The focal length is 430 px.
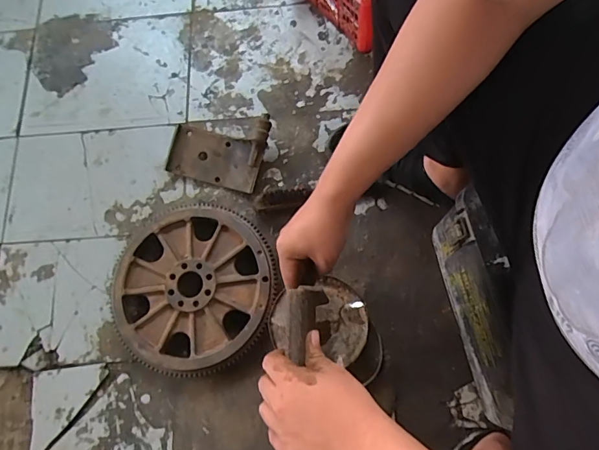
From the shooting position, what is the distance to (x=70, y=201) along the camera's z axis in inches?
34.54

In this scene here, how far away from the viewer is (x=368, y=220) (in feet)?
2.757

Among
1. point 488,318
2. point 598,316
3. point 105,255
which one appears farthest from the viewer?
point 105,255

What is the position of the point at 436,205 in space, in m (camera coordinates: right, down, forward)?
(0.265, -0.037, 0.826)

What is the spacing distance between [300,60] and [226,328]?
58.6 centimetres

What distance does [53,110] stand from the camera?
3.057 feet

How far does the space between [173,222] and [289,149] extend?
279mm

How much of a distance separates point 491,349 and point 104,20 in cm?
104.2

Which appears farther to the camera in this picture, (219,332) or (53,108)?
(53,108)

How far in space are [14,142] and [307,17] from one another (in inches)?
27.25

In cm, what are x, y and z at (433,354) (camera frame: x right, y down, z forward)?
(23.9, 23.1, 76.0)

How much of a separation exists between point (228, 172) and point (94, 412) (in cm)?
50.6

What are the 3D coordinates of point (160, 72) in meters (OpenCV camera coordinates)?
(-0.308, -0.337, 0.946)

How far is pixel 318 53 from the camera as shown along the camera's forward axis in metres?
0.932

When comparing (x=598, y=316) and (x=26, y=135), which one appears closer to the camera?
(x=598, y=316)

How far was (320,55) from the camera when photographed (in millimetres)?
929

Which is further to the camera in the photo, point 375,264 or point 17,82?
point 17,82

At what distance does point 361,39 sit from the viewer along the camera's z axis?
34.69 inches

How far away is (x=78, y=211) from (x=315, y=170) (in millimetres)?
491

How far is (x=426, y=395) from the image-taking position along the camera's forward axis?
748 mm

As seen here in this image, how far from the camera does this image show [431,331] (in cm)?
77.0

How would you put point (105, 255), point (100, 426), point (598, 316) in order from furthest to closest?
point (105, 255) → point (100, 426) → point (598, 316)

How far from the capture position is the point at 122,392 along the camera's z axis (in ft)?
2.540
